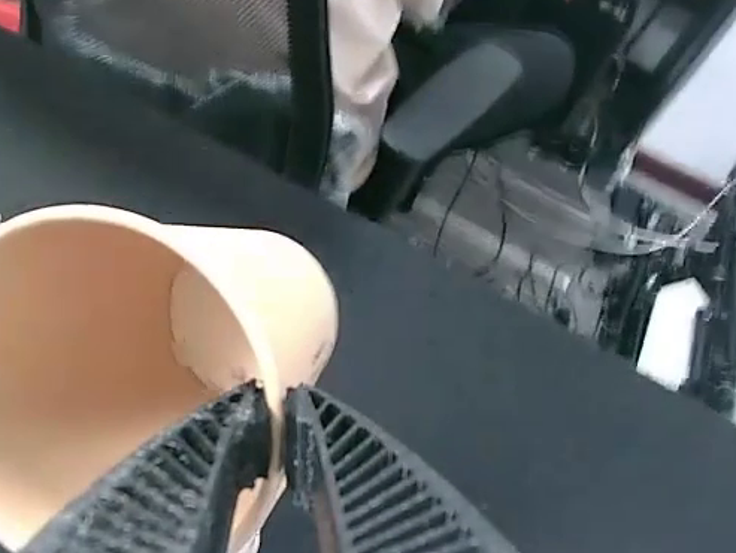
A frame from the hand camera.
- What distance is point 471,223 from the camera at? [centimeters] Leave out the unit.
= 129.9
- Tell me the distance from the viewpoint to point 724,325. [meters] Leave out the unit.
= 1.049
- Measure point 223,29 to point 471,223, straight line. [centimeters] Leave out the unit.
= 80.7
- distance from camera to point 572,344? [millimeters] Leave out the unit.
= 495
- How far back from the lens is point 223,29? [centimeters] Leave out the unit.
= 56.4
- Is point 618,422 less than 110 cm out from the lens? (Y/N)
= Y
